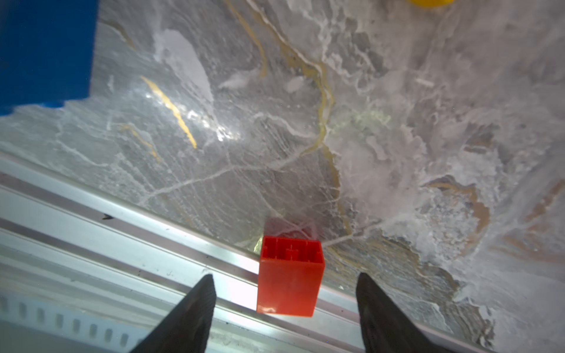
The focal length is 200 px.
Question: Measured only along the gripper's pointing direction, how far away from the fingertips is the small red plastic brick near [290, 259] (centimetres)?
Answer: 0.9 cm

